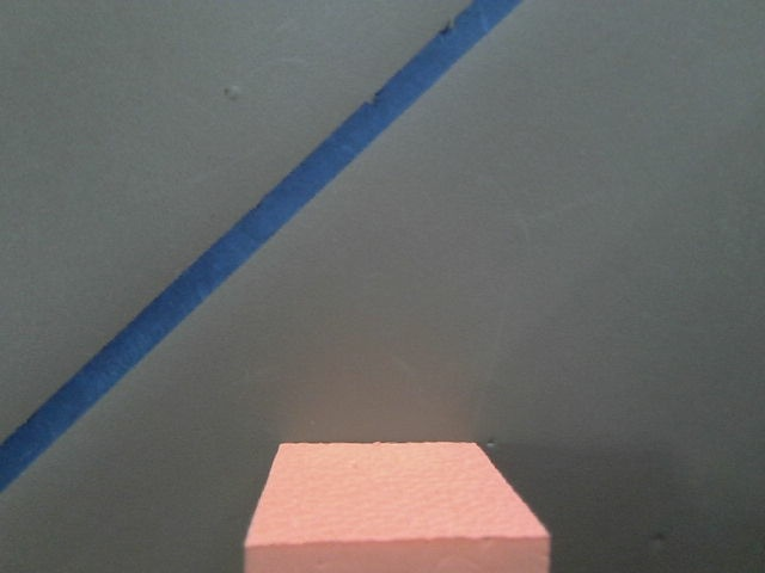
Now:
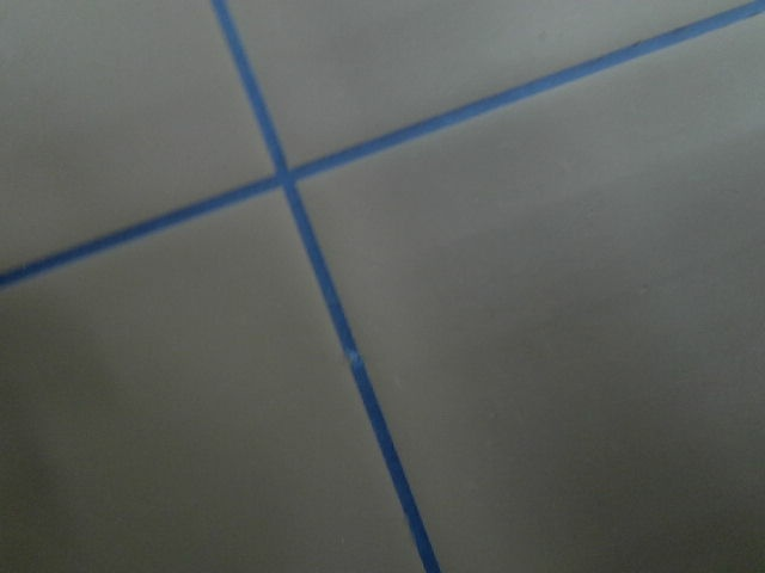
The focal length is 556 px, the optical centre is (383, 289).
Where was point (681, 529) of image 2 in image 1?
out of view
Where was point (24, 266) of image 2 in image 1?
out of view
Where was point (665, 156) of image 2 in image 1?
[599, 258]
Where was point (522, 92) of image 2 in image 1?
[238, 251]
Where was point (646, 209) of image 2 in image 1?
[603, 385]
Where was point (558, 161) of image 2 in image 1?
[382, 369]
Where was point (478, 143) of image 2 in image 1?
[189, 410]
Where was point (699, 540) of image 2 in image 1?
out of view
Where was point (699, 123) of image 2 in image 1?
[642, 155]
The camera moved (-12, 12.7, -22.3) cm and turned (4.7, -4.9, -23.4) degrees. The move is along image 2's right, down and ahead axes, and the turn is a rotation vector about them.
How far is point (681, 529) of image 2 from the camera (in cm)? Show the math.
Match in image 1: out of view, so can't triangulate
Estimated depth ≈ 38.0 cm
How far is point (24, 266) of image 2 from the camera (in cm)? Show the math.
Match in image 1: out of view, so can't triangulate
Estimated depth ≈ 37.8 cm
